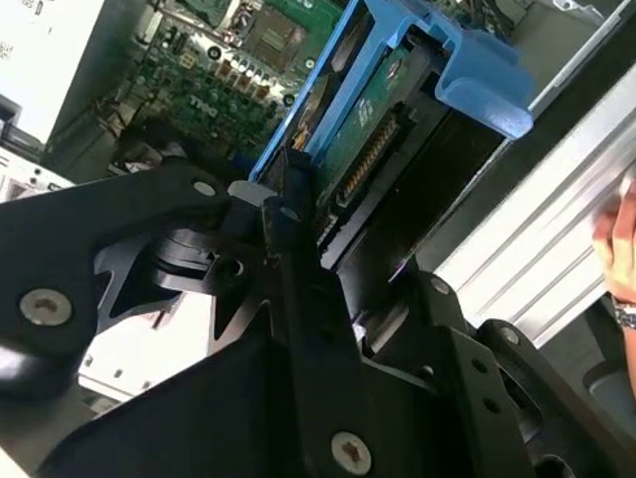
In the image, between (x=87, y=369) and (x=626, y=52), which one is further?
(x=87, y=369)

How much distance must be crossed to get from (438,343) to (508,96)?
52 millimetres

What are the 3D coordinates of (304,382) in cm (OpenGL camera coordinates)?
(-0.2, -2.0, -7.1)

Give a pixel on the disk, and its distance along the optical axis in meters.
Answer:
(344, 135), 0.140 meters

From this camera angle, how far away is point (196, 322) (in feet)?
2.023

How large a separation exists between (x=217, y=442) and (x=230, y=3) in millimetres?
403

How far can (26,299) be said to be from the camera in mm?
67

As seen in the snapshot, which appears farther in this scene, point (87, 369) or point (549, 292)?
point (87, 369)

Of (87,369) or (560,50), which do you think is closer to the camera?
(560,50)

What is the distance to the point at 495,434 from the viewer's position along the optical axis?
0.079 m

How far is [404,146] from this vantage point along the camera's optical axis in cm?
11.4

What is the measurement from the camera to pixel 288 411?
68mm

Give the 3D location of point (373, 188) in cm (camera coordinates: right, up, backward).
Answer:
(1.3, 1.2, -11.9)

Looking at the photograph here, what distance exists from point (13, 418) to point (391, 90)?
0.098m

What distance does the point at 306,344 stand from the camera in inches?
3.07

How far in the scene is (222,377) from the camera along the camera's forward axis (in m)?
0.074

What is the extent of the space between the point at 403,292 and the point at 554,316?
54.4cm

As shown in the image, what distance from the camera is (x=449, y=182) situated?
116 millimetres
